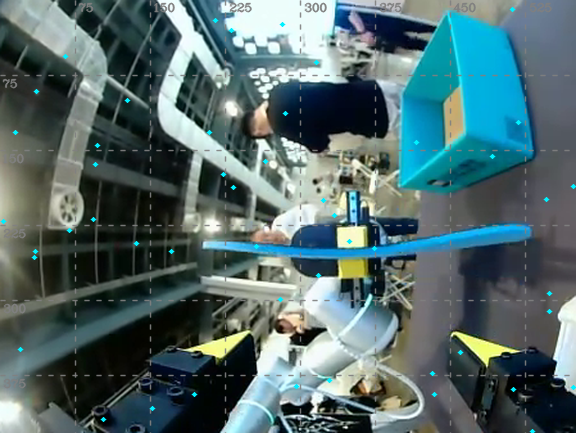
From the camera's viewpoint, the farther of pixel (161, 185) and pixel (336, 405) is pixel (161, 185).
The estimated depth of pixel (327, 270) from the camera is 0.32 metres.
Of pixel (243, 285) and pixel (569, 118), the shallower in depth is pixel (569, 118).
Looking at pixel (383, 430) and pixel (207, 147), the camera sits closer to pixel (383, 430).
